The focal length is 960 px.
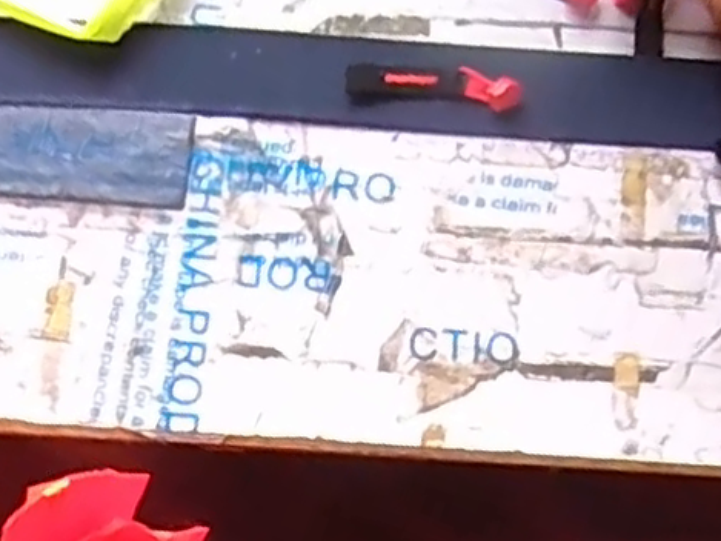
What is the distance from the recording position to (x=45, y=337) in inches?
14.59

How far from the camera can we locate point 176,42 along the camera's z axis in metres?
0.40

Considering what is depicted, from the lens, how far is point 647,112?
0.39 metres

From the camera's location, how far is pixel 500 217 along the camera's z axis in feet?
1.26

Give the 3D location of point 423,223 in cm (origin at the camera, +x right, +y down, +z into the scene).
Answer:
(2.5, -1.9, 38.2)

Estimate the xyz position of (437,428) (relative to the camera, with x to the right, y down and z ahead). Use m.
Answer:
(0.029, 0.060, 0.364)

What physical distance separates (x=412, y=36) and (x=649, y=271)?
136mm

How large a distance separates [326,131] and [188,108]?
0.186ft

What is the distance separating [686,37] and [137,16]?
0.23 meters

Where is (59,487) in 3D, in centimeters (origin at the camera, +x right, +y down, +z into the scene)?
(-7.6, 5.5, 24.4)

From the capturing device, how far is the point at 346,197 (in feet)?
1.26

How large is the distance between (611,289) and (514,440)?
0.232 feet

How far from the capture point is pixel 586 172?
1.267 feet

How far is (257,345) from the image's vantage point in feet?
1.22

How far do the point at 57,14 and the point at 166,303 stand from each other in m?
0.13

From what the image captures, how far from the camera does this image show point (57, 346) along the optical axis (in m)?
0.37

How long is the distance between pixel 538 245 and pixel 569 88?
6.8cm

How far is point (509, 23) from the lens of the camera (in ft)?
1.32
